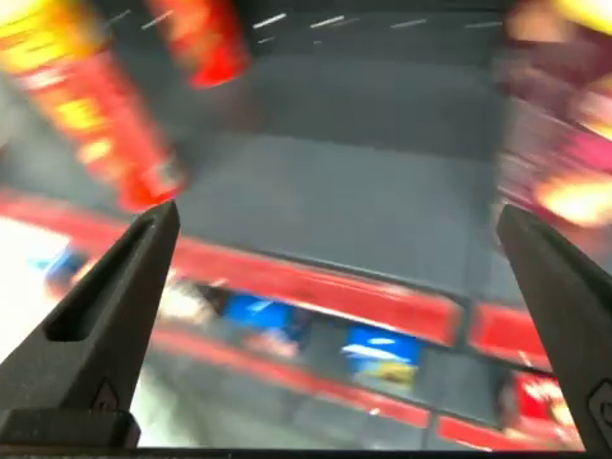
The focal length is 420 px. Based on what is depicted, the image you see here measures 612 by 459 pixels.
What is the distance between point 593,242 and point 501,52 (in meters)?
0.26

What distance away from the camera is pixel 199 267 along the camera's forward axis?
432 mm

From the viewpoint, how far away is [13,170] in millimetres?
499

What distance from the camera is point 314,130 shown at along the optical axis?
0.46m

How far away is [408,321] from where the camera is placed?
1.166ft

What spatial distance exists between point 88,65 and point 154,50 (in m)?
0.31

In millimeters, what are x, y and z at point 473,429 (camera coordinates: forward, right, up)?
(631, 258, -308)

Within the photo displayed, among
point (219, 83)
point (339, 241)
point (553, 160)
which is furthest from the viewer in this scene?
point (219, 83)

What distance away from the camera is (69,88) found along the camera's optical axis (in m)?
0.32

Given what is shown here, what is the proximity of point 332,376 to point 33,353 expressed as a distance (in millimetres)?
651

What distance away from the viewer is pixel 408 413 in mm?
667

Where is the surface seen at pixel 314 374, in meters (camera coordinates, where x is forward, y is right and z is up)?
(0.686, 0.013, -0.240)

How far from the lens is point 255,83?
510 millimetres

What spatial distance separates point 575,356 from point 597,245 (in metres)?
0.30

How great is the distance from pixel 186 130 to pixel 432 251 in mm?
310

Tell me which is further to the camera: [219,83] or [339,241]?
[219,83]

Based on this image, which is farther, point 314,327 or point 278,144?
point 314,327

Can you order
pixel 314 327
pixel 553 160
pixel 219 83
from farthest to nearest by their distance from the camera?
pixel 314 327 → pixel 219 83 → pixel 553 160

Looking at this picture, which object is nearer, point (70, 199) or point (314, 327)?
point (70, 199)

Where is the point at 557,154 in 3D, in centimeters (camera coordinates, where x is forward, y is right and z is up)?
(26.4, 16.3, 4.9)

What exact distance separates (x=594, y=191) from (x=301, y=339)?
0.52m

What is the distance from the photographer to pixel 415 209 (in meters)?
0.39

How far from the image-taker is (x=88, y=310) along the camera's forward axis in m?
0.09
